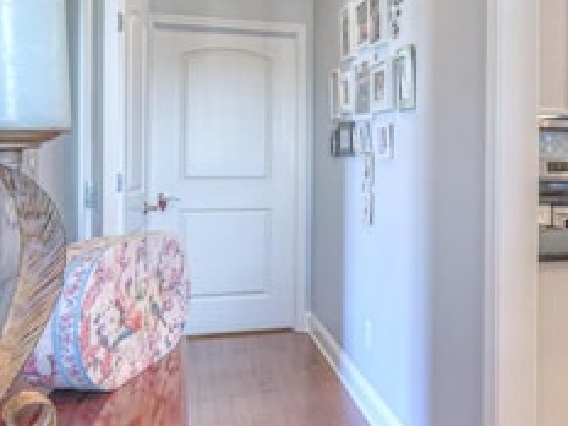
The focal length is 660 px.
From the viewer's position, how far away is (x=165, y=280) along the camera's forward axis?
1.58 meters

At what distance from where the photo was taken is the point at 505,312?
1833mm

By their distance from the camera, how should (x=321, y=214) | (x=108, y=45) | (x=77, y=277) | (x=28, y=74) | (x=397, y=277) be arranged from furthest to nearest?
(x=321, y=214) > (x=397, y=277) > (x=108, y=45) > (x=77, y=277) > (x=28, y=74)

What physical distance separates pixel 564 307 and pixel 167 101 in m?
3.08

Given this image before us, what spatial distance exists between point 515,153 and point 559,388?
937mm

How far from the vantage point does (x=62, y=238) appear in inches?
32.7

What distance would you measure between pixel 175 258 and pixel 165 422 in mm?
431

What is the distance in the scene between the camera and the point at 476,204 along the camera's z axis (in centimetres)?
197

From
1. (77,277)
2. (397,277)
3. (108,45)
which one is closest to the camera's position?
(77,277)

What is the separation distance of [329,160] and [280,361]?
4.04ft

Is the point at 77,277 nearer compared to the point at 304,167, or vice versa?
the point at 77,277

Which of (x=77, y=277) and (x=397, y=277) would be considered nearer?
(x=77, y=277)

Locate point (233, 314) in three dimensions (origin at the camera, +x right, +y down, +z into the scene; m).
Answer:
(-0.28, 0.66, 4.74)

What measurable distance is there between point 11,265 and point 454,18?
1.45 meters

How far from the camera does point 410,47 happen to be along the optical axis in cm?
254

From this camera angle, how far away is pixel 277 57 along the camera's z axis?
464 centimetres

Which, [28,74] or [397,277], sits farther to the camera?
[397,277]

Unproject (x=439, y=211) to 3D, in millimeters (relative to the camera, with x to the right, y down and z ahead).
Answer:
(559, -7, 2302)

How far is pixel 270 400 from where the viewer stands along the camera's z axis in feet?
11.6

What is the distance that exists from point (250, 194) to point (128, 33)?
2180mm

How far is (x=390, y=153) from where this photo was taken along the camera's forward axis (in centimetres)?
289

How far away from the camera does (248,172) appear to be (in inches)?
184

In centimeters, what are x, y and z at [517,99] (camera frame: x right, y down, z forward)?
(66, -32, 177)
